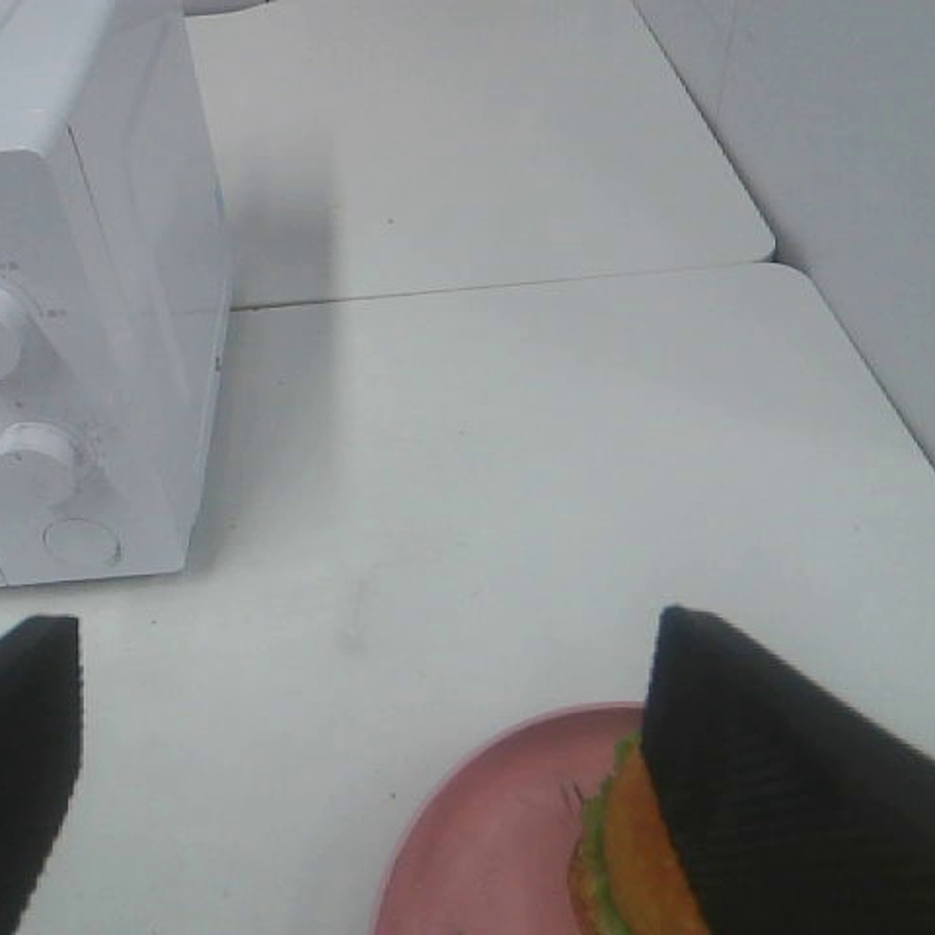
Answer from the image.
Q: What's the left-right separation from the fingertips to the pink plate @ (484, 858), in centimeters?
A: 5.2 centimeters to the right.
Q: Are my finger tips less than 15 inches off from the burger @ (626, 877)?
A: Yes.
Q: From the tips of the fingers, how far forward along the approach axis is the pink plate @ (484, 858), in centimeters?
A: About 20.4 centimeters.
